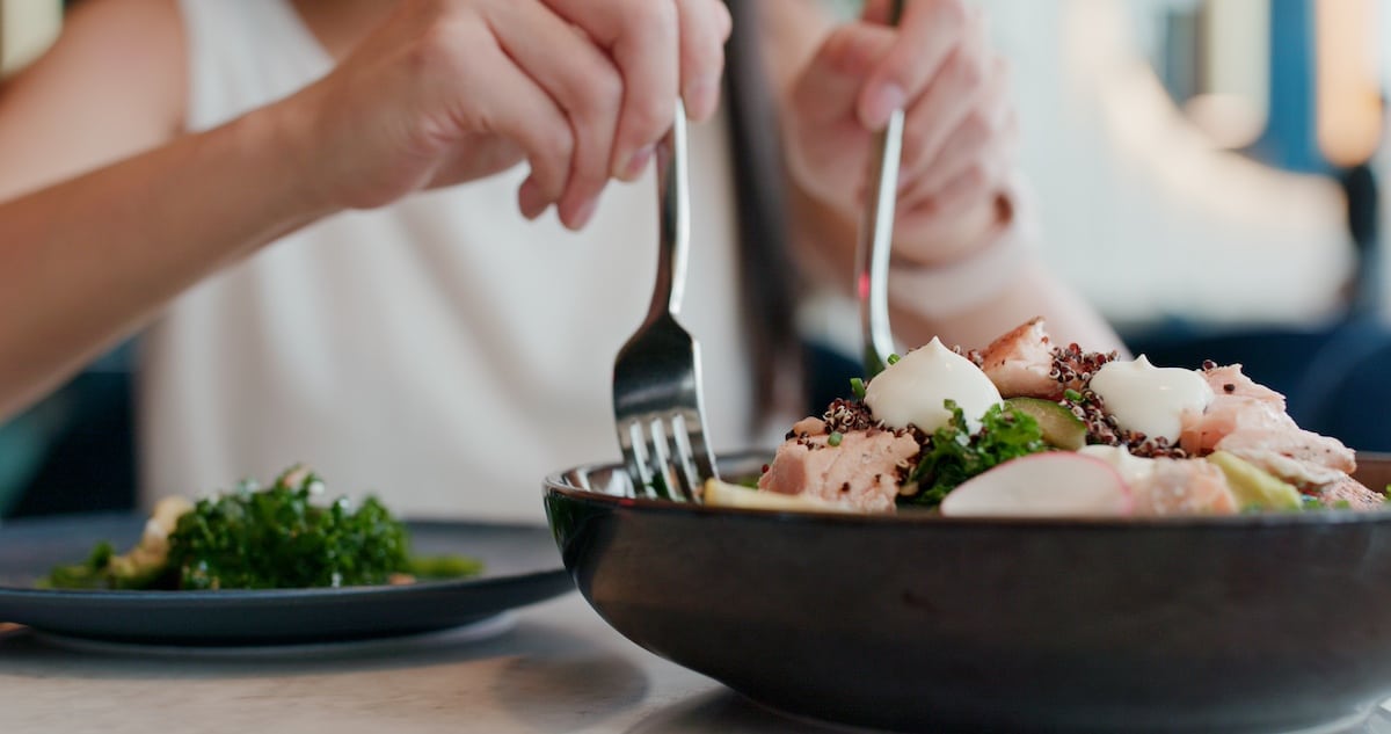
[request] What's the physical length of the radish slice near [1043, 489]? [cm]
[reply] 3.9
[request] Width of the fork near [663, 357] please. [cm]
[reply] 2.3
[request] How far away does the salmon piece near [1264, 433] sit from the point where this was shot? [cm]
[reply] 45.6
